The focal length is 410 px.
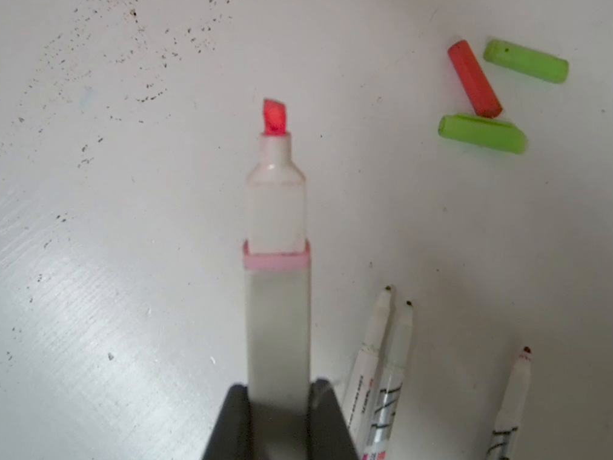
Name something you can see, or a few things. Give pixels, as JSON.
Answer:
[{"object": "pink-tipped pen", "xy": [278, 324]}]

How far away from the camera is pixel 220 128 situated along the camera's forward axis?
0.686 ft

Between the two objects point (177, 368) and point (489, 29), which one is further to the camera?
point (489, 29)

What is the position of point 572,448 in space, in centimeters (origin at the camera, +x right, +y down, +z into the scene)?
(12.5, 9.5, 22.0)

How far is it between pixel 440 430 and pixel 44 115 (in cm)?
24.7

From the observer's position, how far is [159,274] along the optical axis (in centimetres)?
20.0

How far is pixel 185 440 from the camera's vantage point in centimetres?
19.7

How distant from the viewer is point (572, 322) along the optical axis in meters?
0.225

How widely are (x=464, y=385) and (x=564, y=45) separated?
184 millimetres

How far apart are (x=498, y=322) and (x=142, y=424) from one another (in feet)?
0.585

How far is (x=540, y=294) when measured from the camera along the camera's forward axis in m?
0.224

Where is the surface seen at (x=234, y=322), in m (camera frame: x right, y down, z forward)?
(-0.036, 0.041, 0.203)

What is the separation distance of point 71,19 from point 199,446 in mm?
216

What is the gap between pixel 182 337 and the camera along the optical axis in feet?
0.656

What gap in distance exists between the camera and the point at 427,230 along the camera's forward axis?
0.219 metres

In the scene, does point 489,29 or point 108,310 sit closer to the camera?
point 108,310

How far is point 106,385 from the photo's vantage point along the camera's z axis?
0.637 ft
